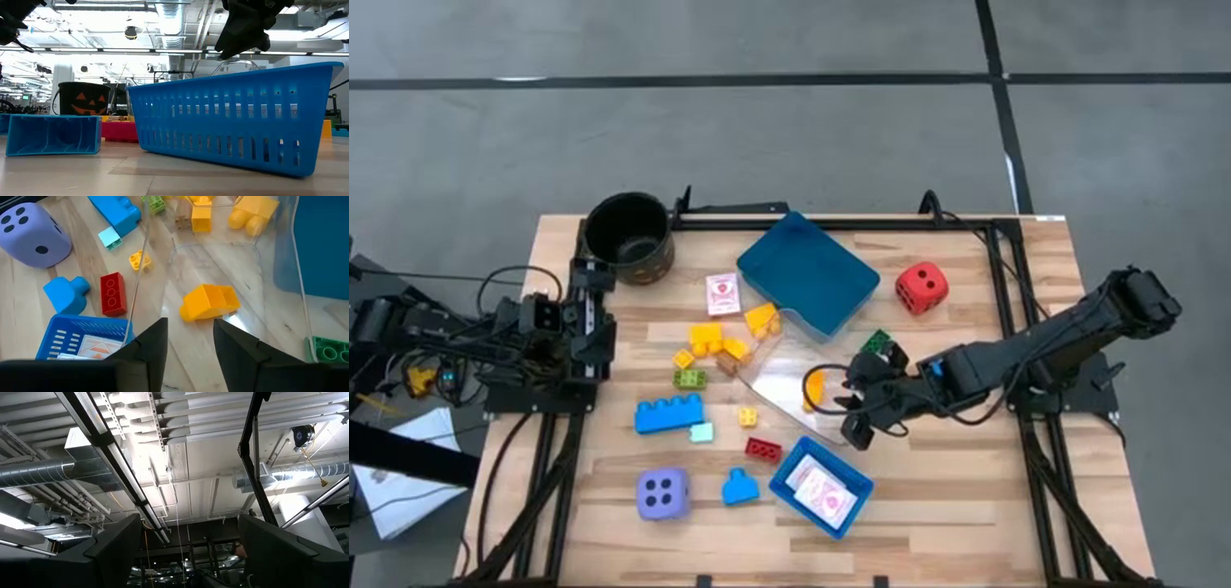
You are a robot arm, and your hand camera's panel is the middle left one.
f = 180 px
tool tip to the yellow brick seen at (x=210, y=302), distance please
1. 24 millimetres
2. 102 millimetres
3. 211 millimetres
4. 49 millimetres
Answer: 2.
